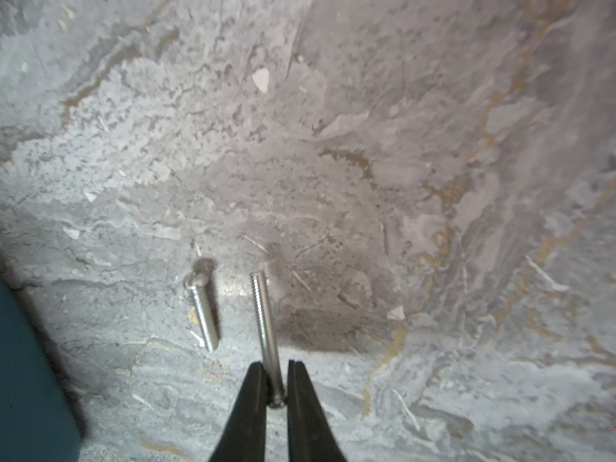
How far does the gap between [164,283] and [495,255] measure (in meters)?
0.121

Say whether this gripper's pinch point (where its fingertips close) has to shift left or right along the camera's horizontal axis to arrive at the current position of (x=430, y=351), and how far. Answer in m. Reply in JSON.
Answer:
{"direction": "right", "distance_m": 0.056}

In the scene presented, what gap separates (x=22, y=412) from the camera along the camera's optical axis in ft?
0.329

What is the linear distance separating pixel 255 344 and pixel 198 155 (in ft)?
0.244

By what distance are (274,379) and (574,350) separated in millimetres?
103

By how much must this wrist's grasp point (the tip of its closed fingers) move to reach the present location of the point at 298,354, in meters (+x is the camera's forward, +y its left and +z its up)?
(0.013, -0.006, 0.002)

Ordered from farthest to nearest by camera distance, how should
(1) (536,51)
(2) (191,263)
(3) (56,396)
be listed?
(3) (56,396)
(2) (191,263)
(1) (536,51)

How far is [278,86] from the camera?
0.077 metres

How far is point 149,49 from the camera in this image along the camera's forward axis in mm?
75

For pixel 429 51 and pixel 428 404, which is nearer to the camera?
pixel 429 51

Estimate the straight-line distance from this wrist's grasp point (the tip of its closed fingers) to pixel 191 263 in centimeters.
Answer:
5.2

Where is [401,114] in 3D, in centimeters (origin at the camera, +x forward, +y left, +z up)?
(7.8, -2.6, 3.2)

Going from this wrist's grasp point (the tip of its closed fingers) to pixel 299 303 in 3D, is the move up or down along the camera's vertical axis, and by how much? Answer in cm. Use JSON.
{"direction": "up", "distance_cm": 2.4}

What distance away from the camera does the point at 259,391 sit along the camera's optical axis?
7.5cm

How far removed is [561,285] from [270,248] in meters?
0.094

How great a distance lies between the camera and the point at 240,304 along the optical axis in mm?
102

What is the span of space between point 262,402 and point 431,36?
104mm

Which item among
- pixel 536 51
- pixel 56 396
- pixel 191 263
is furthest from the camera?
pixel 56 396

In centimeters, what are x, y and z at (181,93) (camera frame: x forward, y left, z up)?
(7.8, 4.1, 4.1)

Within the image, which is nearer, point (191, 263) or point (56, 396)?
point (191, 263)

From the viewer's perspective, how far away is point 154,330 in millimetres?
110

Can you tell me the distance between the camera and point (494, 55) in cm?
7.3

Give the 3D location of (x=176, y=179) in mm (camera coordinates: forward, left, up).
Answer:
(87, 47, 17)

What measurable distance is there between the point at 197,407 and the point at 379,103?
0.479 feet

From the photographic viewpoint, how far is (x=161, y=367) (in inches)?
4.59

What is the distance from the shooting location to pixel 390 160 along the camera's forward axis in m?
0.082

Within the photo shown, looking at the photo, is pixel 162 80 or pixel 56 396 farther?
pixel 56 396
